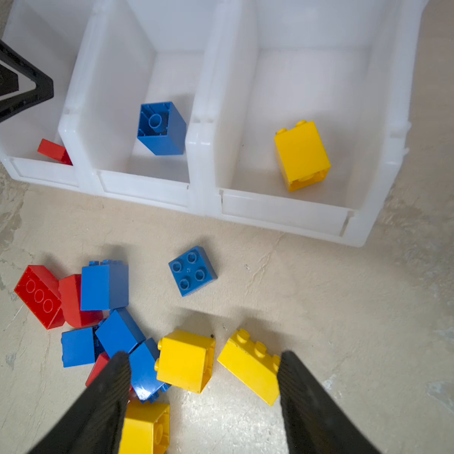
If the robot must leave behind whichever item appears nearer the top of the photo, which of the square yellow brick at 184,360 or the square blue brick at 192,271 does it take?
the square yellow brick

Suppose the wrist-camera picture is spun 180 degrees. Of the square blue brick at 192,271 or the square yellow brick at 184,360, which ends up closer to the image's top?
the square yellow brick

